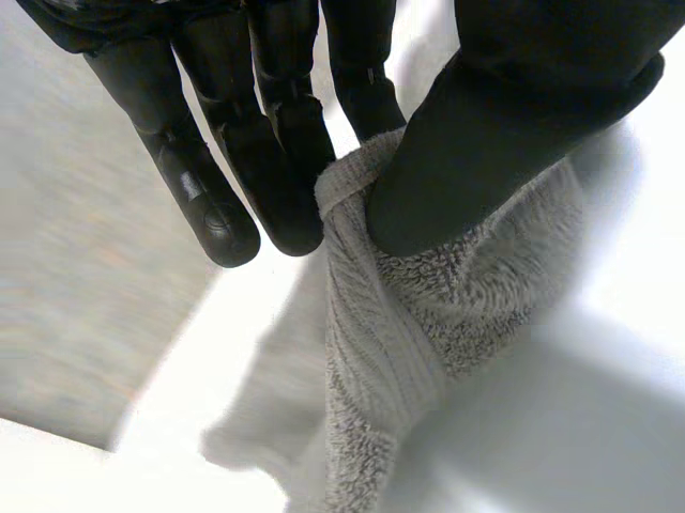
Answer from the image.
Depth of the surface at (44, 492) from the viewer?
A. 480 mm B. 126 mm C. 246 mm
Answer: A.
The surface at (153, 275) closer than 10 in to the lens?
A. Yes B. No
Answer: B.
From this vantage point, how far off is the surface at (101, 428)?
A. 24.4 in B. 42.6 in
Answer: A.
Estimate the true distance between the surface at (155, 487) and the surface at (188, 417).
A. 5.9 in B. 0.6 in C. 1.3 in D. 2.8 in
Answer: D.
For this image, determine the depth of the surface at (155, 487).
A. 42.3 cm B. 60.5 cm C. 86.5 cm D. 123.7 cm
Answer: A.
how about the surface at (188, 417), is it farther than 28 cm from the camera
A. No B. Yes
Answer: B.
